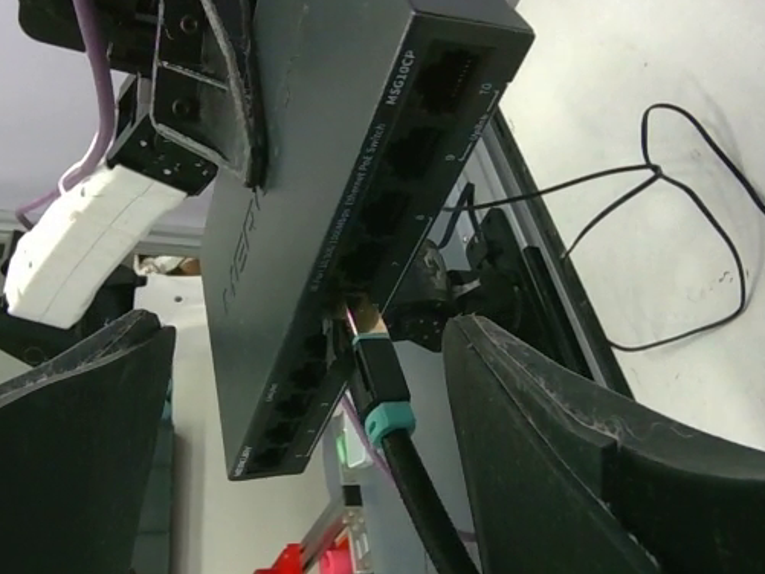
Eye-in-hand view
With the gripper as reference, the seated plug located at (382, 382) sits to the right.
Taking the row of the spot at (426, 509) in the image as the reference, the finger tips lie above it.
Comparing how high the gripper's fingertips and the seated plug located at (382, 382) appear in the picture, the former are higher.
